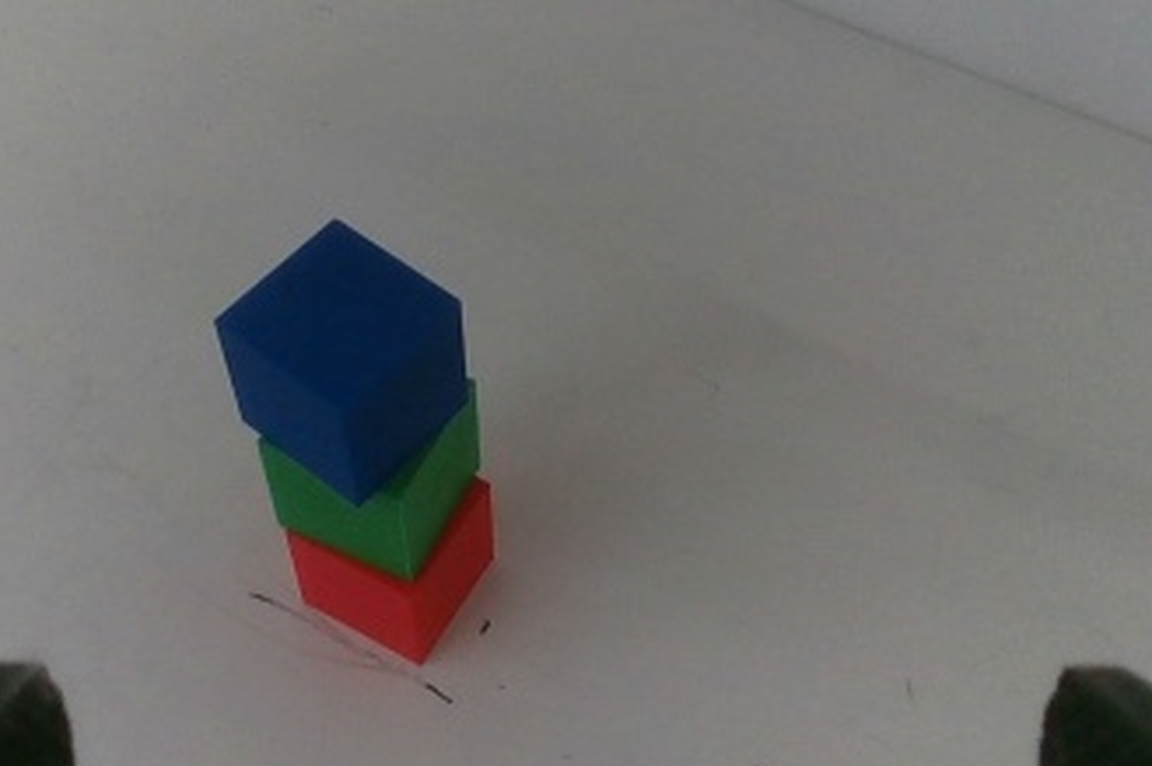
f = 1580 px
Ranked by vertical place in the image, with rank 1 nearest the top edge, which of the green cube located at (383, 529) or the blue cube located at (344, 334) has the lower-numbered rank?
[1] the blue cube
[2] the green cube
1
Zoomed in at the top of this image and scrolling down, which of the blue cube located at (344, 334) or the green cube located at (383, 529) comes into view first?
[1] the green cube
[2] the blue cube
2
